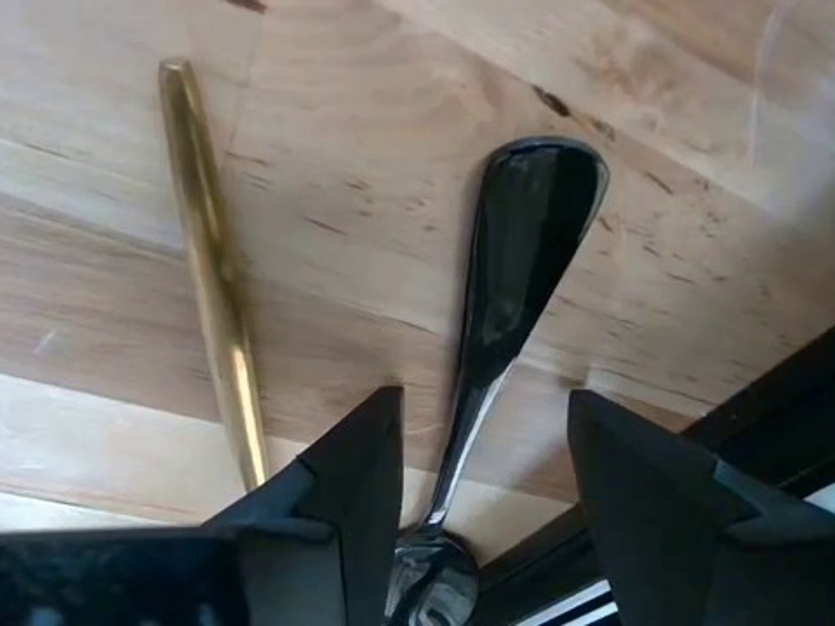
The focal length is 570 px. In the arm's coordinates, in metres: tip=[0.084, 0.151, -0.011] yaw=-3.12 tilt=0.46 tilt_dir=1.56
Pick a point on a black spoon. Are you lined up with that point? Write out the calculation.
Black spoon: at (515, 298)
Spot straight below the gripper: (501, 398)
Error right in the picture ≈ 0.000 m
Error up in the picture ≈ 0.028 m
Picture right, in the arm's axes = (cos(yaw), sin(yaw)) = (cos(-3.12), sin(-3.12)) = (-1.000, -0.022)
Picture up, in the arm's axes = (-sin(yaw), cos(yaw)) = (0.022, -1.000)
Move = error right · picture right + error up · picture up = 0.000 · (-1.000, -0.022) + 0.028 · (0.022, -1.000) = (0.001, -0.028) m
Goal = tip + move = (0.084, 0.151) + (0.001, -0.028) = (0.085, 0.123) m
Length of the move = √(0.001² + (-0.028)²) = 0.028 m
Lined up (within 0.02 m)? 0.028 ≥ 0.02, so no
